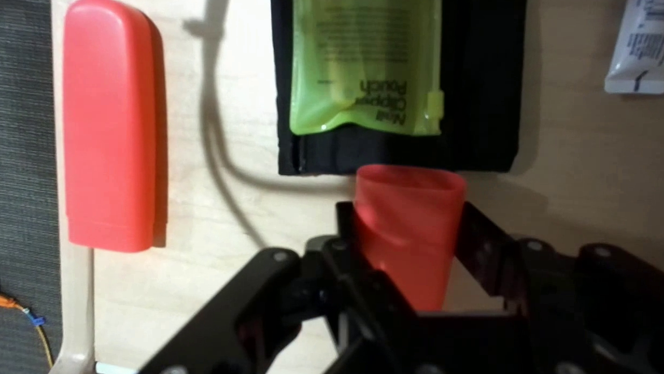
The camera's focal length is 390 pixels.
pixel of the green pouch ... 365,62
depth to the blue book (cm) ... Not in view
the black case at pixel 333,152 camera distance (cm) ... 16
